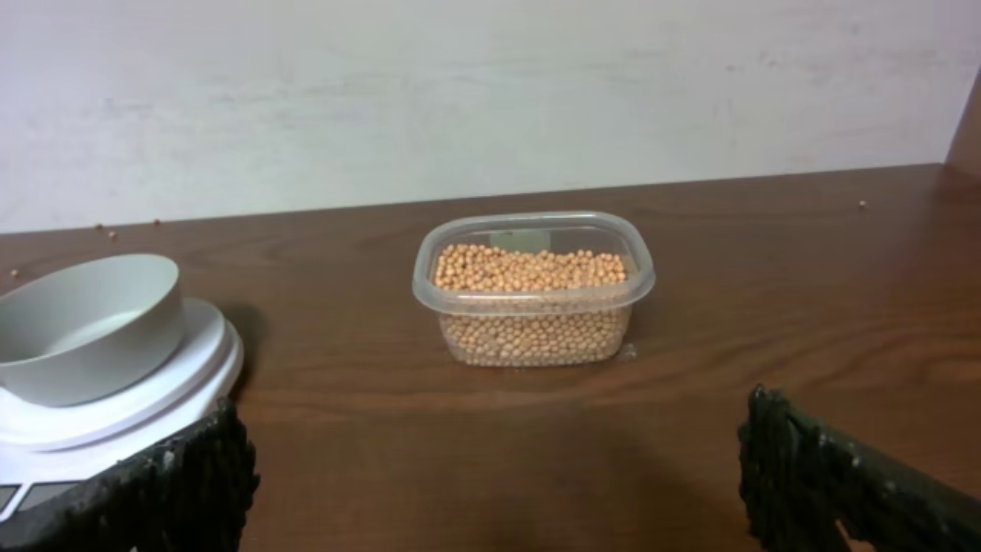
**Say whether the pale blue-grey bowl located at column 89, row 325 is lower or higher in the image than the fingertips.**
Higher.

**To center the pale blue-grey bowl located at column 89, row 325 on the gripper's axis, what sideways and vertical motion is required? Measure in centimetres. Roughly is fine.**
left by 29, down by 11

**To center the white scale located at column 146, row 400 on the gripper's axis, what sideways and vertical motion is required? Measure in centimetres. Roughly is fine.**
left by 21, down by 13

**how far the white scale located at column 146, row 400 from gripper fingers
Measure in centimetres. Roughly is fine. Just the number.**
30

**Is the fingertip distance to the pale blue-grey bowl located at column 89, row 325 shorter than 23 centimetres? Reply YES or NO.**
NO.

